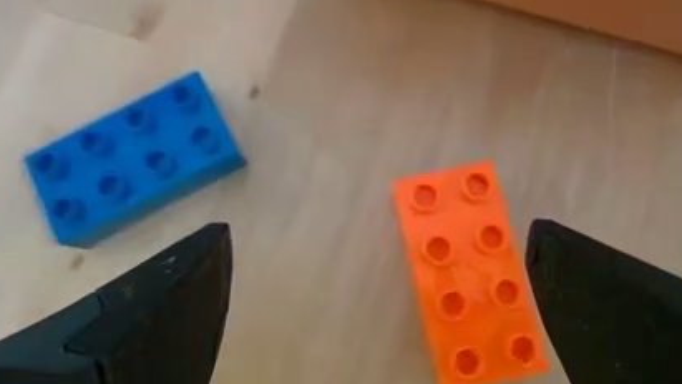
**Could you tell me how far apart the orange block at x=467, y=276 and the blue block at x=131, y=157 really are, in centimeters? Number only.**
10.9

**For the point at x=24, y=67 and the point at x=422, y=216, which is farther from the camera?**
point at x=24, y=67

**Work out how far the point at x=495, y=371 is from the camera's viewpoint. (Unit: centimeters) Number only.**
15.5

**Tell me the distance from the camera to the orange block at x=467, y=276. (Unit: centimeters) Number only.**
16.0

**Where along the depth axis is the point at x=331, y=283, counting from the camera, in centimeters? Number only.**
17.9

